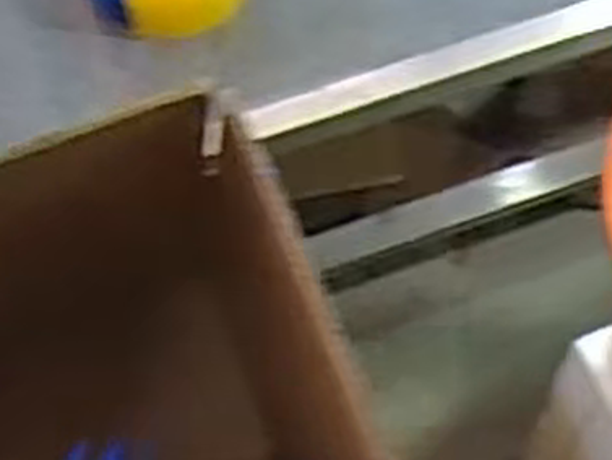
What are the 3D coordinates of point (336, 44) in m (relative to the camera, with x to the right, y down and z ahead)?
(0.024, -0.143, 0.983)

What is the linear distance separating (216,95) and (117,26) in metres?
0.245

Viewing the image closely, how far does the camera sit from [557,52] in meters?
1.001

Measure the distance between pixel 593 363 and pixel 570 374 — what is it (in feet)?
0.126

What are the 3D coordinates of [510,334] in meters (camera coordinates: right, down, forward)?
(0.224, 0.114, 1.392)

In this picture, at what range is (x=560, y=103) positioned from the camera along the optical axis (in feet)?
4.630

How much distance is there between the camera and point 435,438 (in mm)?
1243

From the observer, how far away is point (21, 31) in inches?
38.41

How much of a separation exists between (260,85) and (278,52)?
0.095ft

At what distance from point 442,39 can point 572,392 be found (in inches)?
11.25

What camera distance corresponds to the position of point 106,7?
963mm

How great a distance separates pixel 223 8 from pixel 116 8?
0.080m

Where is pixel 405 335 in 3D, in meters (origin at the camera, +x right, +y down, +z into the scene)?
(0.106, 0.113, 1.361)

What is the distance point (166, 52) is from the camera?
0.964 meters

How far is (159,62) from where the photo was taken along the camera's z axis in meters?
0.957

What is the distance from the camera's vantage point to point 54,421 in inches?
47.60

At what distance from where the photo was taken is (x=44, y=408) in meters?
1.203
